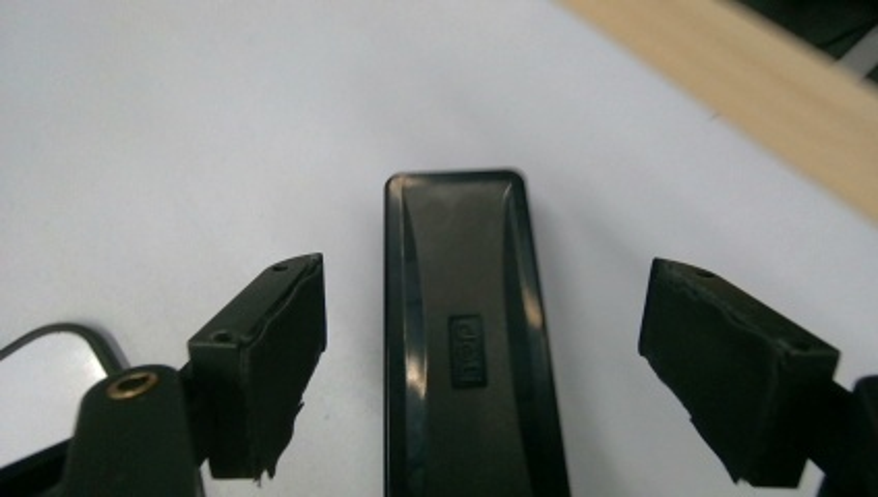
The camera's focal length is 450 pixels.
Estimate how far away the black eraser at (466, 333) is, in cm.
13.3
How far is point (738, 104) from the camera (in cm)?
21.3
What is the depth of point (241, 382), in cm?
6.4
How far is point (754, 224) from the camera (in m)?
0.18
